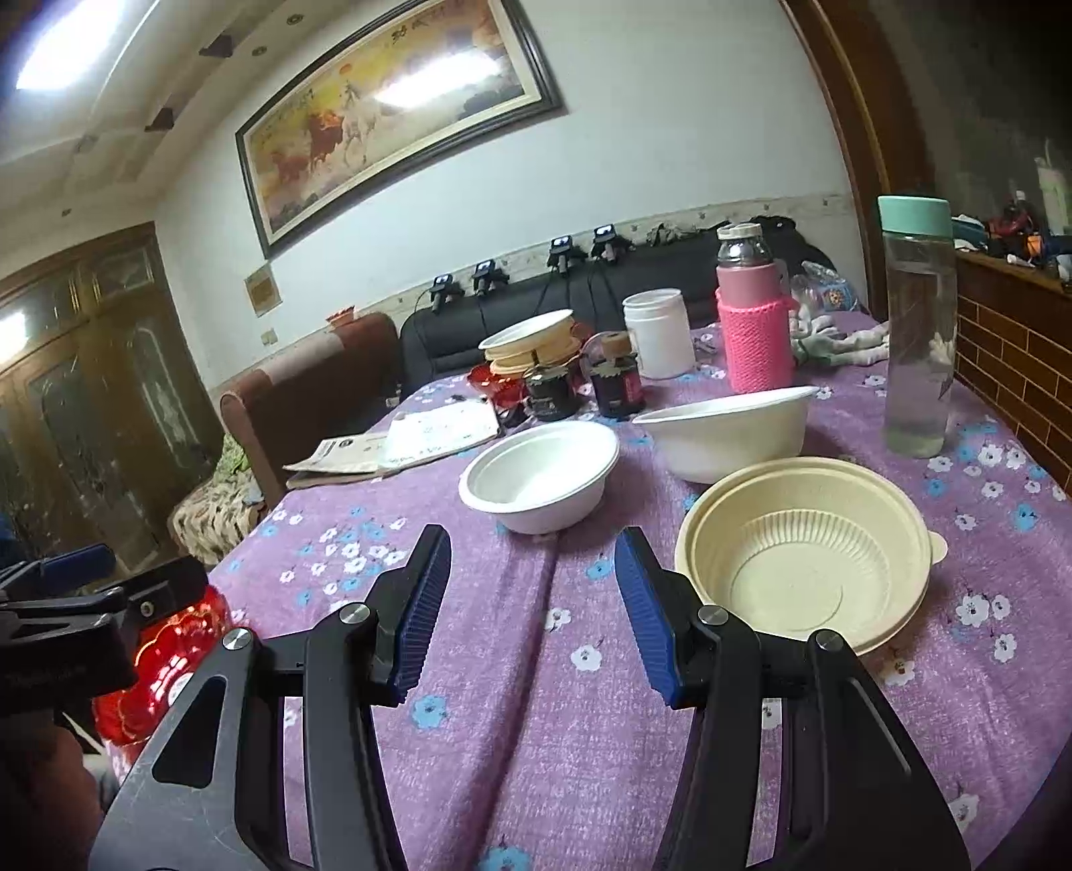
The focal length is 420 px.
Operator: Is the cream plastic bowl at (541,479)'s width under 7 centimeters?
A) Yes B) No
Robot: B) No
Operator: In terms of depth, which comes first from the camera: the cream plastic bowl at (541,479) or the white foam bowl at (709,439)?
A) the cream plastic bowl B) the white foam bowl
Robot: B) the white foam bowl
